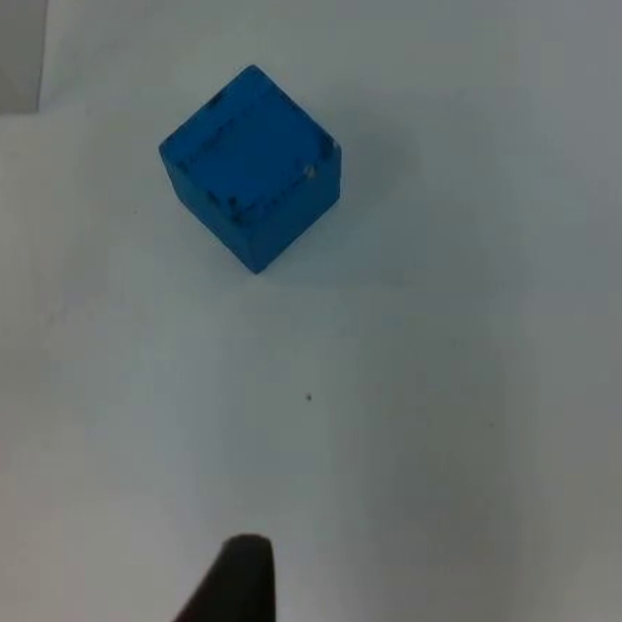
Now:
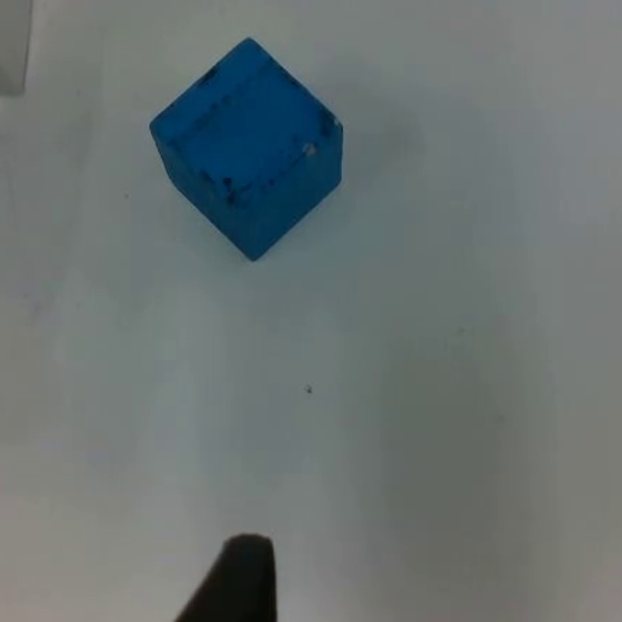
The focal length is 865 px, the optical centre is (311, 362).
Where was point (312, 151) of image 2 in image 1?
[312, 173]
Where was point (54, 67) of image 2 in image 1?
[67, 88]
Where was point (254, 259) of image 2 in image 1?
[257, 272]
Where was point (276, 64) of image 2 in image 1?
[279, 90]
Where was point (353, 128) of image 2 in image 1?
[352, 148]
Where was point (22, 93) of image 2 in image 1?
[36, 112]
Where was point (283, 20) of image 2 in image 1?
[286, 44]
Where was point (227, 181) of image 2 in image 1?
[231, 201]
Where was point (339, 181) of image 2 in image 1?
[338, 197]
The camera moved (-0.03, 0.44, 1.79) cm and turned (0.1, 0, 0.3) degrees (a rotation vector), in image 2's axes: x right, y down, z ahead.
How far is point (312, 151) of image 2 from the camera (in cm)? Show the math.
In image 1: (312, 173)
Lens distortion: small
Without the rotation = (312, 173) rotated by (-0.1, 0, -0.3) degrees = (311, 175)
Disparity in y = 175 - 151 = 24 px
Pixels from centre = 175 - 362 = -187 px
Depth = (focal length · move down - pixels from centre · move ahead) / disparity = (865 · 0.44 - (-187) · 1.79) / 24 = (380.6 - (-334.73)) / 24 = 715.33 / 24 = 29.8 cm
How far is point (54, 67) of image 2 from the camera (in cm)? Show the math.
In image 1: (67, 88)
Lens distortion: small
Without the rotation = (67, 88) rotated by (-0.1, 0, -0.3) degrees = (66, 91)
Disparity in y = 91 - 67 = 24 px
Pixels from centre = 91 - 362 = -271 px
Depth = (focal length · move down - pixels from centre · move ahead) / disparity = (865 · 0.44 - (-271) · 1.79) / 24 = (380.6 - (-485.09)) / 24 = 865.69 / 24 = 36.1 cm
